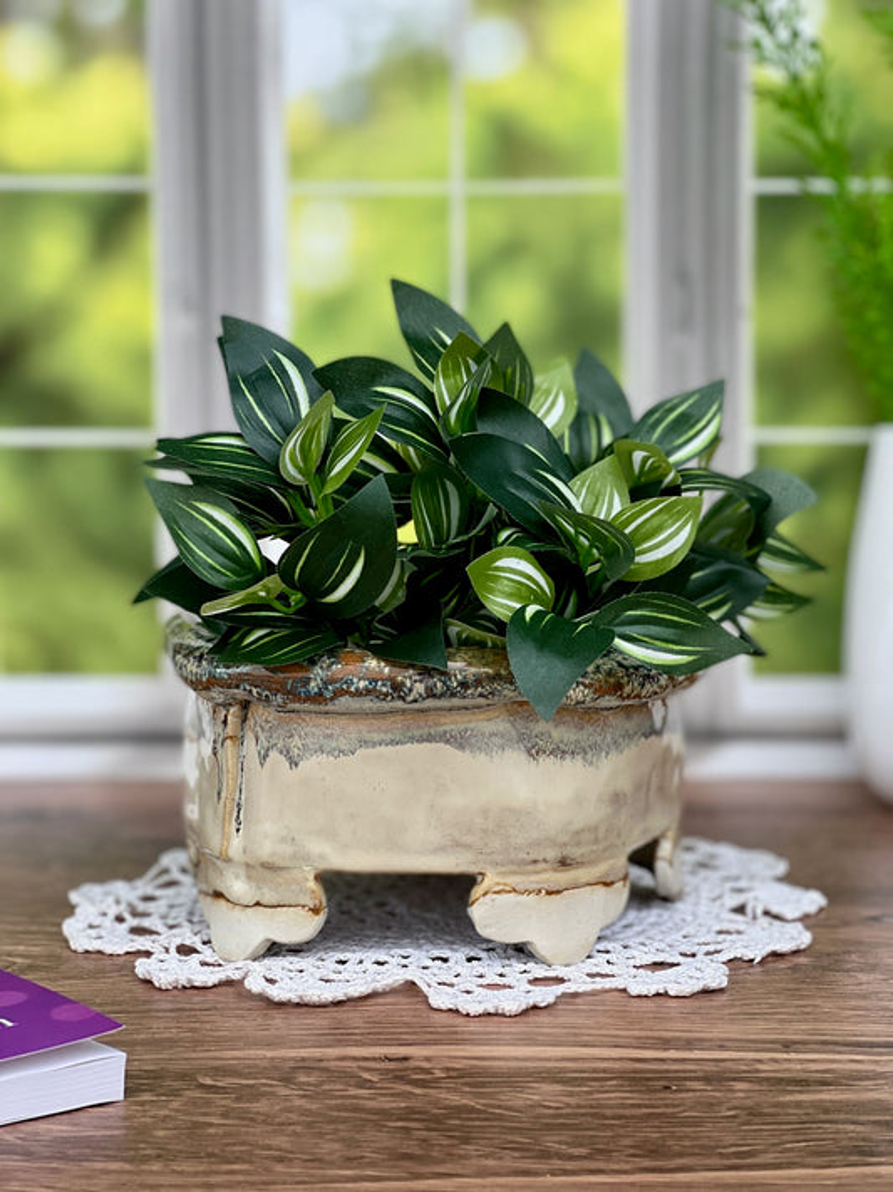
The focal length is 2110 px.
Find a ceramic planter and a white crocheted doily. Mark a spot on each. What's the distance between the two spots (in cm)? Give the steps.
Ceramic planter: at (426, 792), depth ≈ 67.8 cm
White crocheted doily: at (451, 946), depth ≈ 71.8 cm
Offset across the image ≈ 5.7 cm
Depth offset = 71.8 − 67.8 = 4.0 cm
Straight-line distance = √(offset across the image² + depth offset²) = √(5.7² + 4.0²) = 7.0 cm
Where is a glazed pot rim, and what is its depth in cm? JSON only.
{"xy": [397, 676], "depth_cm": 66.2}
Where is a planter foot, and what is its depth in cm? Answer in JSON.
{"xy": [548, 911], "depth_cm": 69.0}
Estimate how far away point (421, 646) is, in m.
0.661
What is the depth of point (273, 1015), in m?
0.672
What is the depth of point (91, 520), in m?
1.058
